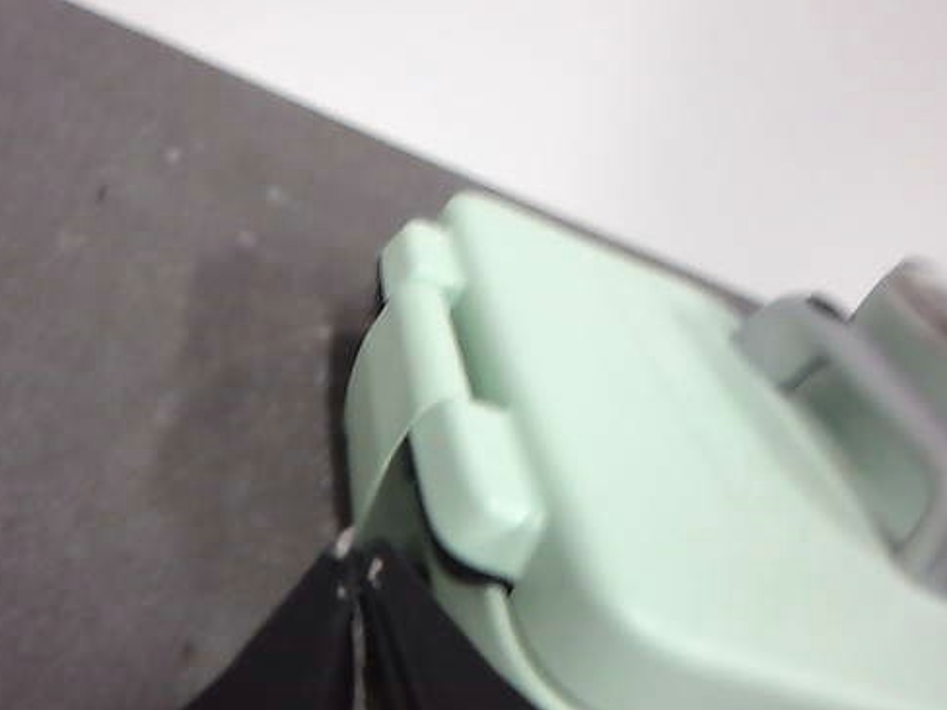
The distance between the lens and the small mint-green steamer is 9.1 inches.
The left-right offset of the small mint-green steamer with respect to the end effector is 3.2 inches to the right.
